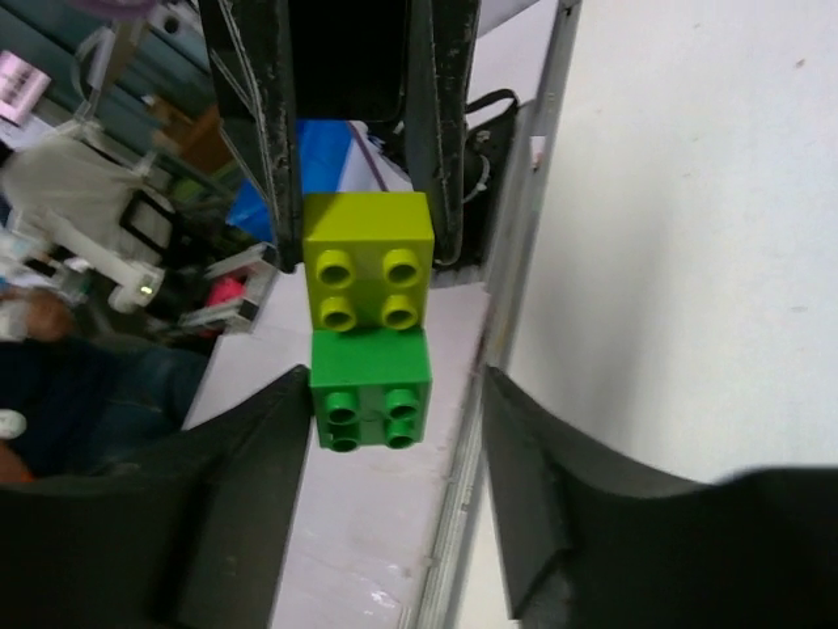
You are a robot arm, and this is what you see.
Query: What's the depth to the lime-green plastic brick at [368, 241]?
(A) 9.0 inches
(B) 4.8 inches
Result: B
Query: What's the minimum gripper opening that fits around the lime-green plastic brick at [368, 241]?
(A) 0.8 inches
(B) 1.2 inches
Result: B
